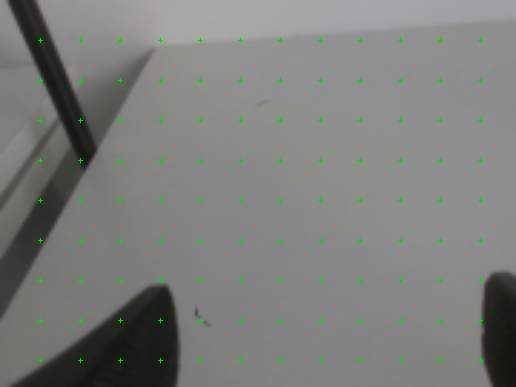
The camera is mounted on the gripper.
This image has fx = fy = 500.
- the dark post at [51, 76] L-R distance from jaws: left by 221 mm
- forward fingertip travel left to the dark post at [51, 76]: 319 mm
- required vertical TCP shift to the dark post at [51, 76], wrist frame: up by 9 mm
